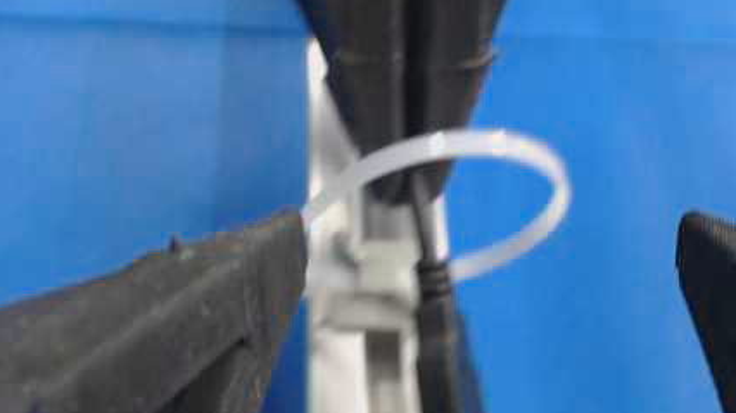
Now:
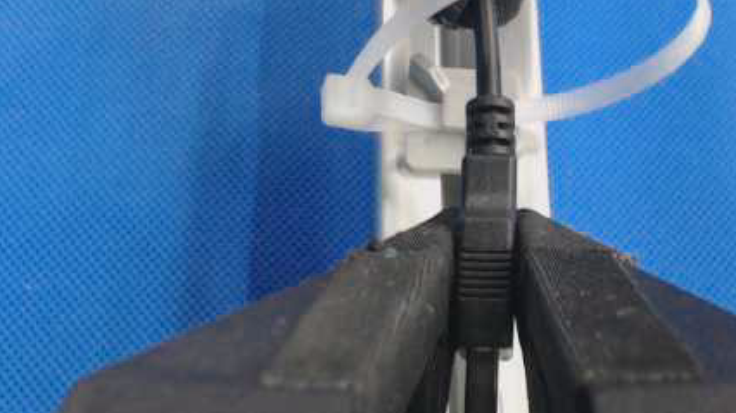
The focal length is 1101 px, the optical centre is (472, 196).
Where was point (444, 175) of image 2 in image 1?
[366, 331]
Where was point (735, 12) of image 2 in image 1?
[624, 195]
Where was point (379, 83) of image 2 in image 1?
[307, 256]
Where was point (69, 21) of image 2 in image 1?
[43, 214]
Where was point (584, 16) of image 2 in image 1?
[493, 201]
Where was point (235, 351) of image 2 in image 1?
on the gripper
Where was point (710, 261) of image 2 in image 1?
[606, 409]
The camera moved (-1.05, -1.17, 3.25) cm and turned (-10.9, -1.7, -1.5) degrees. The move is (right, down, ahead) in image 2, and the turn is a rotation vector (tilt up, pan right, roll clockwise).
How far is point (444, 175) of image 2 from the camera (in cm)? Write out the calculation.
Same point in image 1: (366, 331)
Lens distortion: small
With the camera's turn undone = (366, 331) rotated by (10.9, 1.7, 1.5) degrees = (399, 118)
Shift in y = 118 - 175 = -57 px
Pixels from centre = 118 - 196 = -78 px
Depth = (focal length * move down - pixels from centre * move ahead) / shift = (1101 * (-1.17) - (-78) * 3.25) / (-57) = (-1288.17 - (-253.5)) / (-57) = -1034.67 / (-57) = 18.2 cm
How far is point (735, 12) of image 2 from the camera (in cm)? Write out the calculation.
Same point in image 1: (624, 195)
Lens distortion: small
With the camera's turn undone = (624, 195) rotated by (10.9, 1.7, 1.5) degrees = (663, -13)
Shift in x = 663 - 735 = -72 px
Pixels from centre = 663 - 472 = 191 px
Depth = (focal length * move right - pixels from centre * move ahead) / shift = (1101 * (-1.05) - 191 * 3.25) / (-72) = (-1156.05 - 620.75) / (-72) = -1776.8 / (-72) = 24.7 cm
